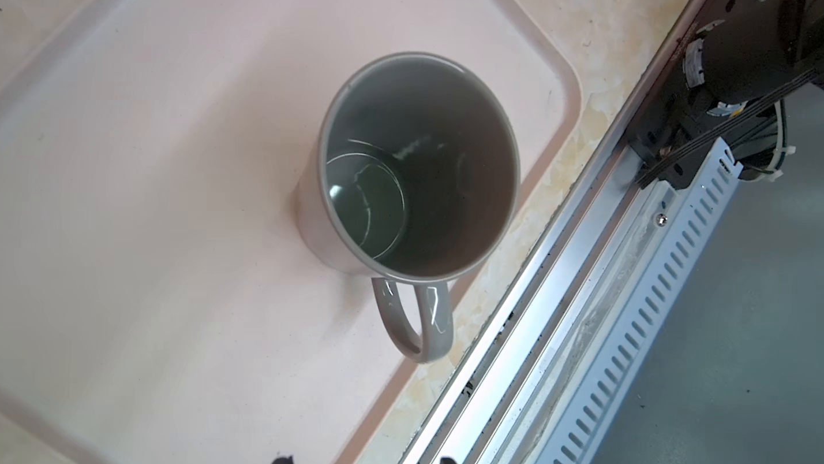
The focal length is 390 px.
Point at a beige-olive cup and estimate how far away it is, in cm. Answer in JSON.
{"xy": [409, 183], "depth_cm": 24.8}
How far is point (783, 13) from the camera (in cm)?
25.9
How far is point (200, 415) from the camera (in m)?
0.227
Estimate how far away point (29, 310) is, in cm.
20.6
